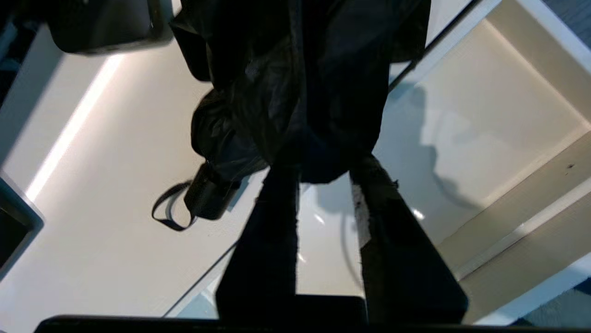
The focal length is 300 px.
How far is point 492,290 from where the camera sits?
11.09 inches

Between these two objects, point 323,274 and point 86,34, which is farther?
point 323,274

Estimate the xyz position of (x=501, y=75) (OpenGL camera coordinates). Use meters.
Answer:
(0.221, 0.099, -0.317)

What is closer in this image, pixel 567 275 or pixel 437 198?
pixel 567 275

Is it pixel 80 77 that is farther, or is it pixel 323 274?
pixel 323 274

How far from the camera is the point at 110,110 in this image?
289 mm

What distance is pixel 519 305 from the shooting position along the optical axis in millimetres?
256

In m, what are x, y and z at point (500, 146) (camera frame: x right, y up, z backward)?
(0.231, 0.024, -0.333)

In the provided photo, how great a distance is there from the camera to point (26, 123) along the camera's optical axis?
12.27 inches

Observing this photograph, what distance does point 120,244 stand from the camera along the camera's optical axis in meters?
0.324

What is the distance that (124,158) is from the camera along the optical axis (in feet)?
0.979

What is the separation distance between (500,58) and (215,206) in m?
0.327

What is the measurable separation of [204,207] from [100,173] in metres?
0.146

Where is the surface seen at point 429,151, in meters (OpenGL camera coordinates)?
(0.155, 0.020, -0.345)

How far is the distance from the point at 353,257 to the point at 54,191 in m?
0.360

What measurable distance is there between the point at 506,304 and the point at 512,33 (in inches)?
10.12

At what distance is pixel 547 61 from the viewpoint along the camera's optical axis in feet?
0.929

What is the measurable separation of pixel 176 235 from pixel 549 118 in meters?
0.418

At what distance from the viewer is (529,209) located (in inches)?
11.93

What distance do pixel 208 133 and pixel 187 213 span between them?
4.85 inches

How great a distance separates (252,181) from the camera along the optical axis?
0.276 m
